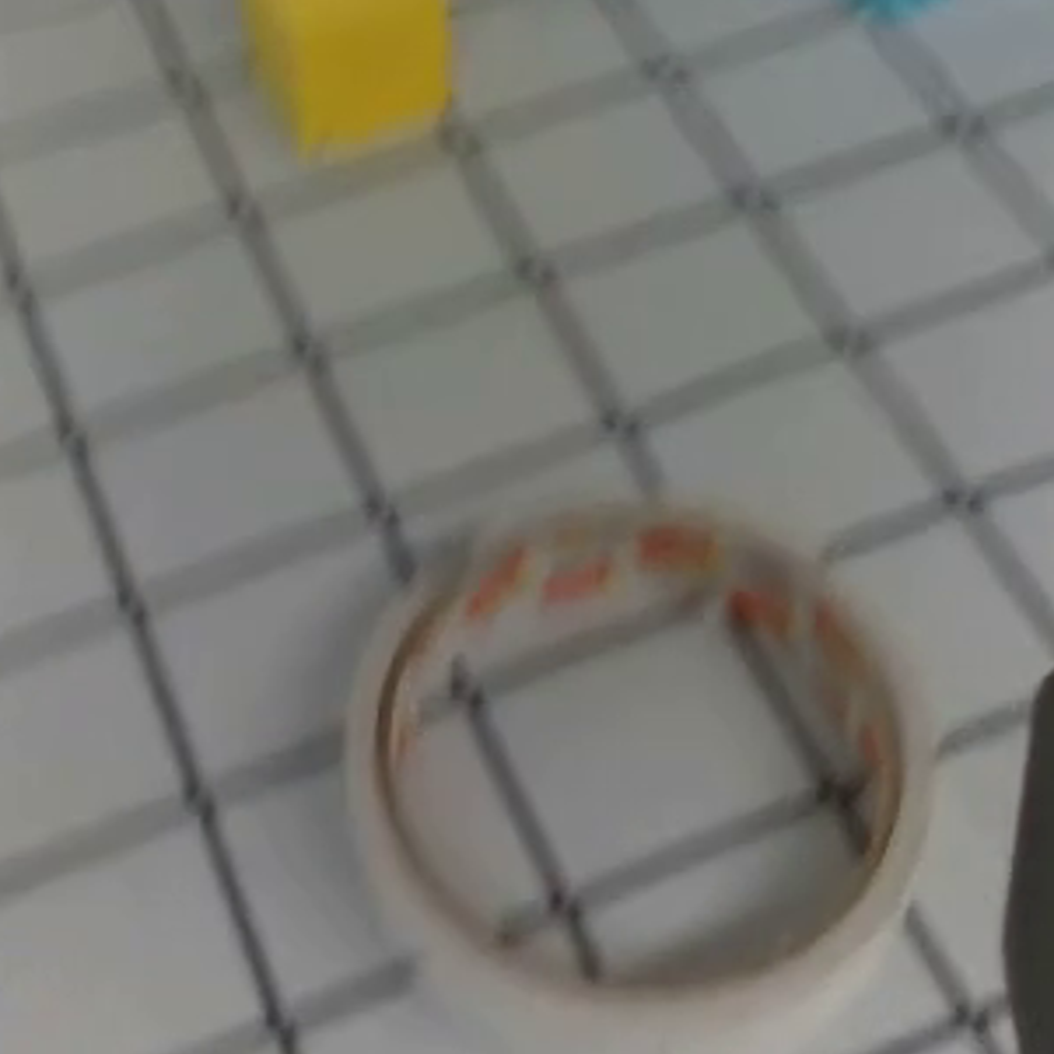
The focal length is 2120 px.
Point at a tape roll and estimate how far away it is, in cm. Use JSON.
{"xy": [572, 572], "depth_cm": 38.8}
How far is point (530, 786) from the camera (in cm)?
36.8
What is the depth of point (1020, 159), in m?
0.463
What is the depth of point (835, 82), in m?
0.482
